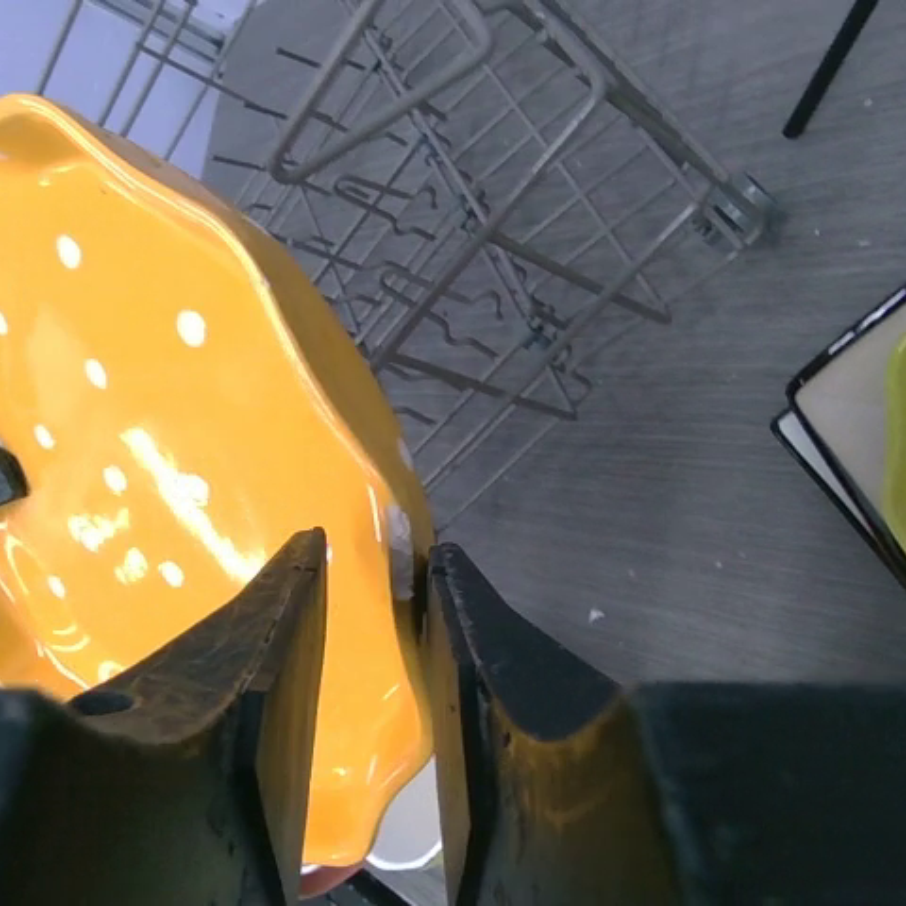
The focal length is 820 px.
Operator: Swinging the camera left or right: which one points it more at the orange plate seen at (82, 312)?
A. right B. left
Robot: B
Operator: Which side of the orange plate seen at (82, 312) would you tap to send it away from the middle of the picture, left or right?
A. left B. right
Robot: B
